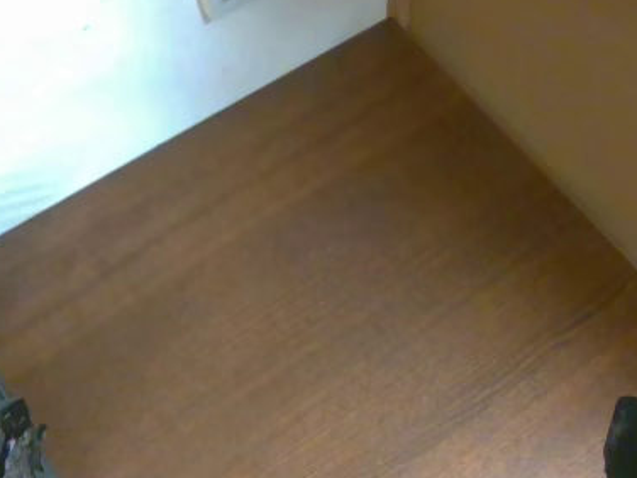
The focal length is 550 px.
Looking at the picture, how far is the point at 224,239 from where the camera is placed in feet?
1.882

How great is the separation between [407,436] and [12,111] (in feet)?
1.475

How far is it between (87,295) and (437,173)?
38.6cm

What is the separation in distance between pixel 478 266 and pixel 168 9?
38.1cm

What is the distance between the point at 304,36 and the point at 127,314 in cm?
35.6

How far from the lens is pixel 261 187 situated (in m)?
0.596

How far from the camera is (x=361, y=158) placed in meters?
0.605

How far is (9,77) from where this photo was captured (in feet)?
1.469

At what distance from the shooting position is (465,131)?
2.011 ft

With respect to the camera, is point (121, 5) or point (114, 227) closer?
point (121, 5)

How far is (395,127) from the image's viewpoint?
61.9cm

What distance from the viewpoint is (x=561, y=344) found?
20.42 inches

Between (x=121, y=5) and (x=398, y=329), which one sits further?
(x=398, y=329)

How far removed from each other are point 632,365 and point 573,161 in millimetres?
201

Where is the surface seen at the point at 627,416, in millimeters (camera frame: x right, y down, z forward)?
(50, 28, 88)

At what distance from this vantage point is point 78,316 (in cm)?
54.9

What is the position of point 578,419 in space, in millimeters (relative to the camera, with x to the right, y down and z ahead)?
(234, 162, 492)

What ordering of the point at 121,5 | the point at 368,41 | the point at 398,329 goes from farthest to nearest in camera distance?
1. the point at 368,41
2. the point at 398,329
3. the point at 121,5

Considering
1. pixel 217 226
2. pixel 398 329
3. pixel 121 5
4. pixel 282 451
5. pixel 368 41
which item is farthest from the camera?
pixel 368 41

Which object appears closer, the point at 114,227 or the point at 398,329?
the point at 398,329

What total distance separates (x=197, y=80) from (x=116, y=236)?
0.607 feet

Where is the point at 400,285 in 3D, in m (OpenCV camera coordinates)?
(0.082, 0.046, 0.547)

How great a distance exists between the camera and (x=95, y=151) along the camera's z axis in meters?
0.573
